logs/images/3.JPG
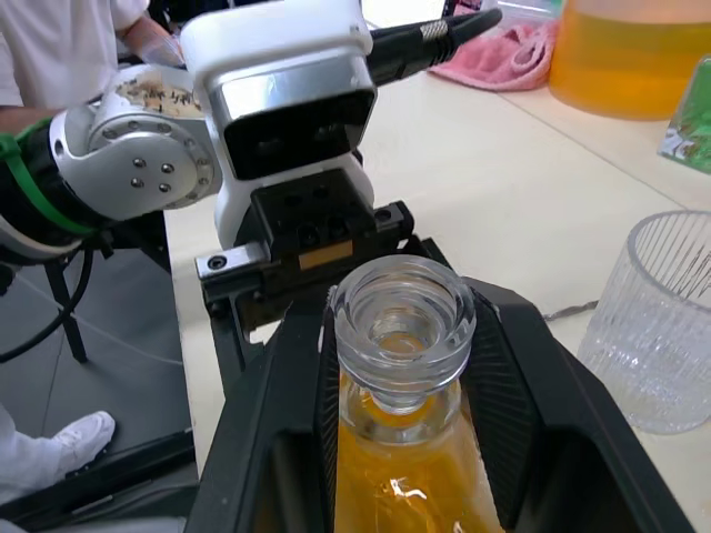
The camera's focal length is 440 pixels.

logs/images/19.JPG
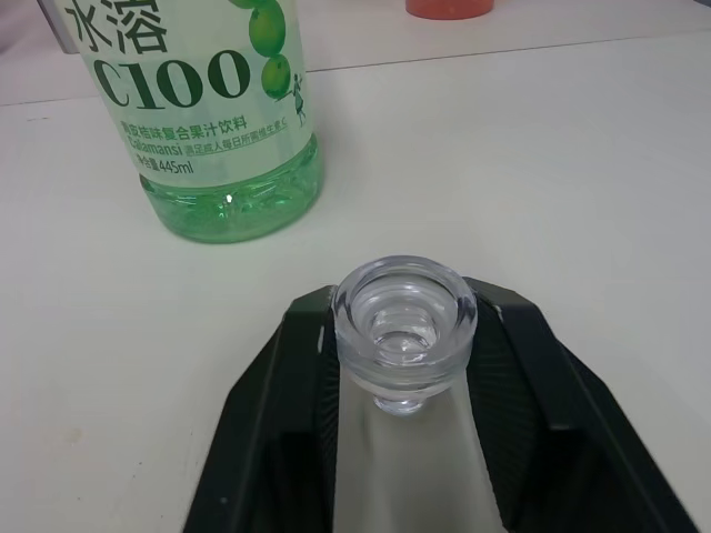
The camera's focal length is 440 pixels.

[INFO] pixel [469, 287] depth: 3.4 in.
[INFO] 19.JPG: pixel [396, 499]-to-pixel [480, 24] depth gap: 7.9 in.
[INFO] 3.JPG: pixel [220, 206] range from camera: 5.8 in.
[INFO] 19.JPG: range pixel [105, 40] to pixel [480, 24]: 9.8 in.
